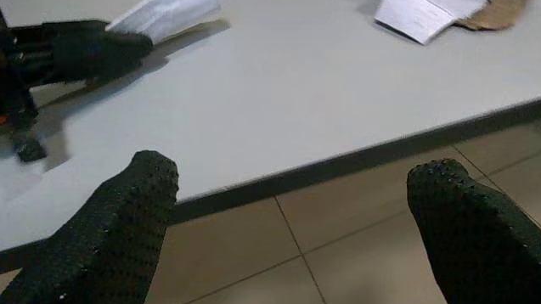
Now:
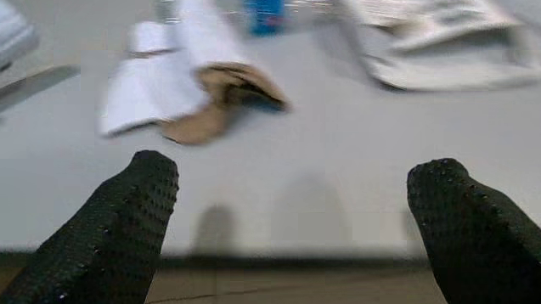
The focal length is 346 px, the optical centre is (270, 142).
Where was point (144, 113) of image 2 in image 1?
[445, 17]
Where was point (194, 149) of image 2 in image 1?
[511, 30]
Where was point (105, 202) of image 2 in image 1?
on the gripper
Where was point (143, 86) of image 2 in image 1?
[418, 0]
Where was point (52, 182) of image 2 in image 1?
[429, 80]
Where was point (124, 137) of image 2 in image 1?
[439, 41]
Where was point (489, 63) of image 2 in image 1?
out of view
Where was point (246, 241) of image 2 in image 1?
out of view
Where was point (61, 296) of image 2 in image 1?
on the gripper
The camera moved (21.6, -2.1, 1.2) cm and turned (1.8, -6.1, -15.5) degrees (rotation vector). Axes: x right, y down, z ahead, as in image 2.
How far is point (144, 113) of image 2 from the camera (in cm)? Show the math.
Same point in image 1: (445, 17)
Lens distortion: small
With the camera's turn undone = (445, 17) rotated by (-1.8, 6.1, 15.5) degrees = (520, 80)
Shift in x = 520 - 144 = 376 px
Pixels from centre = 520 - 270 = 250 px
Depth = (focal length · move right - pixels from centre · move ahead) / shift = (346 · 21.6 - 250 · 1.2) / 376 = (7473.6 - 300) / 376 = 7173.6 / 376 = 19.1 cm
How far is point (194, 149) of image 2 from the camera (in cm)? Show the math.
Same point in image 1: (511, 30)
Lens distortion: small
With the camera's turn undone = (511, 30) rotated by (-1.8, 6.1, 15.5) degrees = (590, 111)
Shift in x = 590 - 194 = 396 px
Pixels from centre = 590 - 270 = 320 px
Depth = (focal length · move right - pixels from centre · move ahead) / shift = (346 · 21.6 - 320 · 1.2) / 396 = (7473.6 - 384) / 396 = 7089.6 / 396 = 17.9 cm
